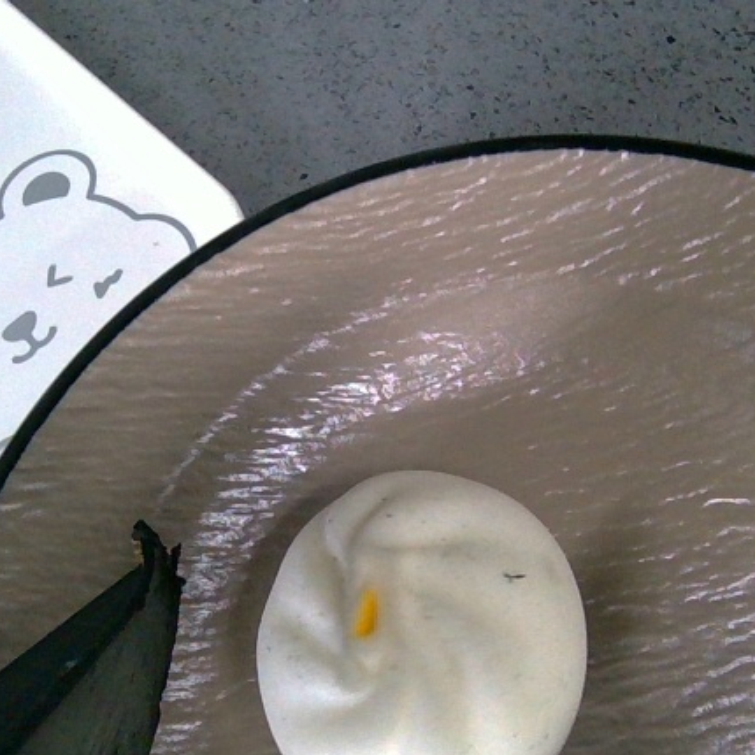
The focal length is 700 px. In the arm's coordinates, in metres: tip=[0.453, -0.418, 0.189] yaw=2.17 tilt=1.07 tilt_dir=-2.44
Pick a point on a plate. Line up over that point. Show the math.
Plate: pixel (692, 350)
Where the gripper would land: (463, 590)
Offset right in the picture ~ 0.047 m
Offset up in the picture ~ 0.055 m
Picture right, in the arm's axes = (cos(yaw), sin(yaw)) = (cos(2.17), sin(2.17)) = (-0.564, 0.826)
Picture up, in the arm's axes = (-sin(yaw), cos(yaw)) = (-0.826, -0.564)
Move = offset right * picture right + offset up * picture up = 0.047 * (-0.564, 0.826) + 0.055 * (-0.826, -0.564) = (-0.072, 0.008) m
Goal = tip + move = (0.453, -0.418) + (-0.072, 0.008) = (0.381, -0.410) m
Distance to move = sqrt((-0.072)**2 + 0.008**2) = 0.072 m
Lined up before the move (within 0.02 m)? 0.072 >= 0.02, so no
